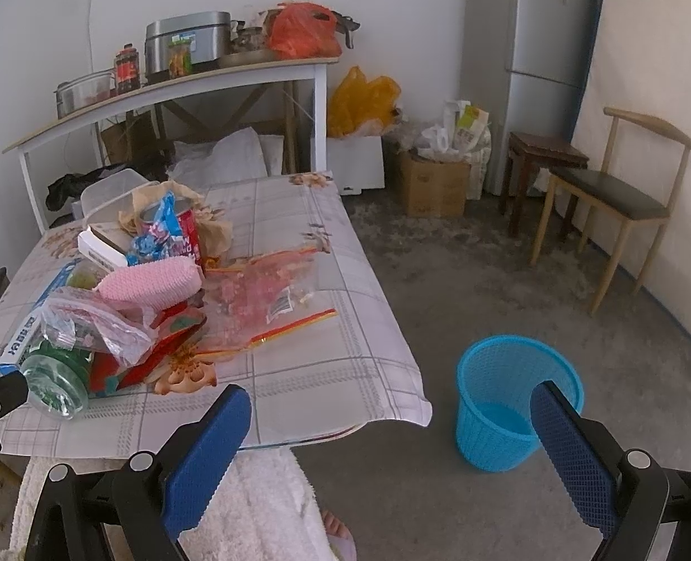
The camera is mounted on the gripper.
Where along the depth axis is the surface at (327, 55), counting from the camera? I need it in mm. 943
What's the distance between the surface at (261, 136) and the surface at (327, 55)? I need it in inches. 22.7
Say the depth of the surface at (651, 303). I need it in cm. 101.3
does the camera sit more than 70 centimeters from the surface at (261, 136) Yes.
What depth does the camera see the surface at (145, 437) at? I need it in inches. 8.8
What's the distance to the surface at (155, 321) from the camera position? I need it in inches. 11.8
